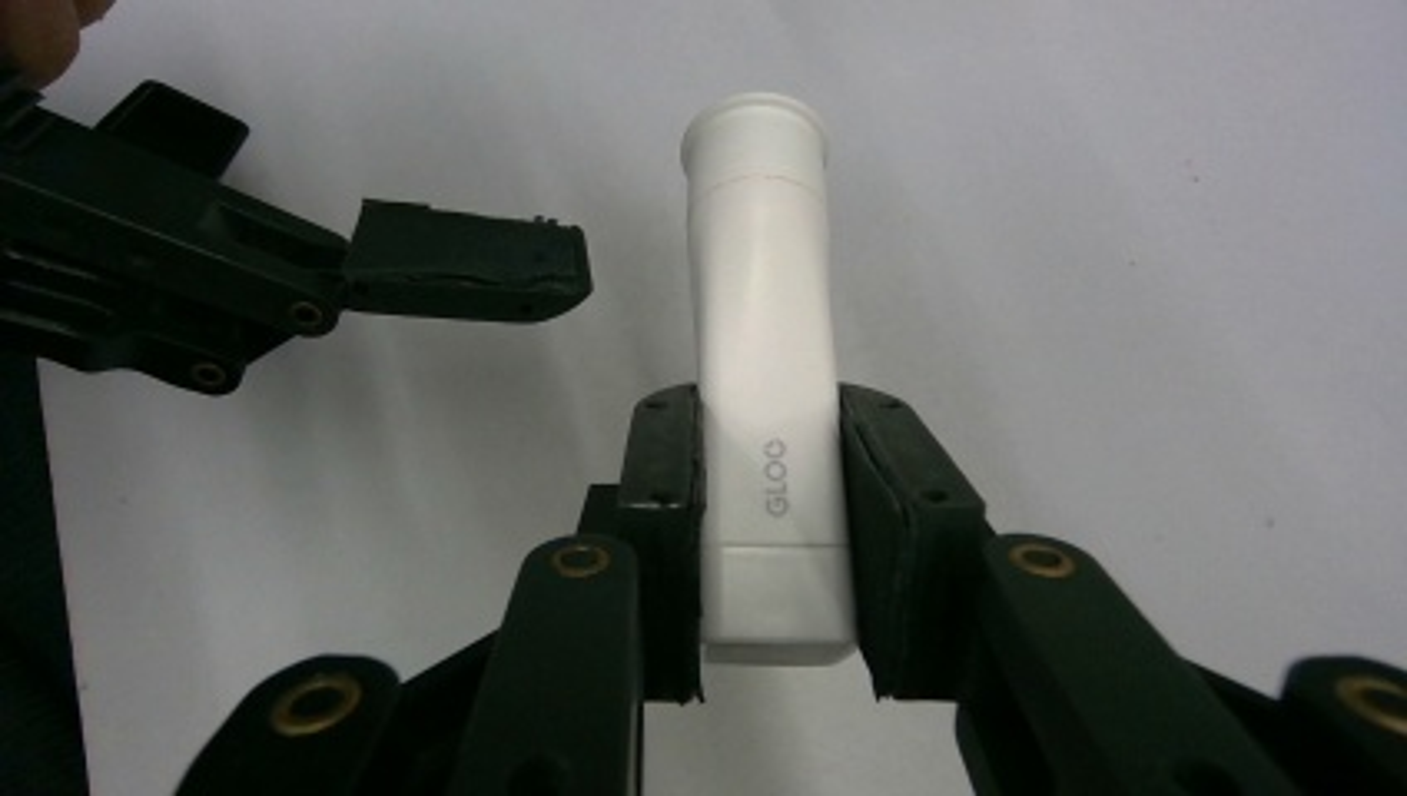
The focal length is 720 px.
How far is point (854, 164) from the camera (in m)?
0.216
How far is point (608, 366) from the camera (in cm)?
19.4
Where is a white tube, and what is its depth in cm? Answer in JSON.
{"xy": [778, 611], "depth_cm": 7.5}
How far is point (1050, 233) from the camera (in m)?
0.211
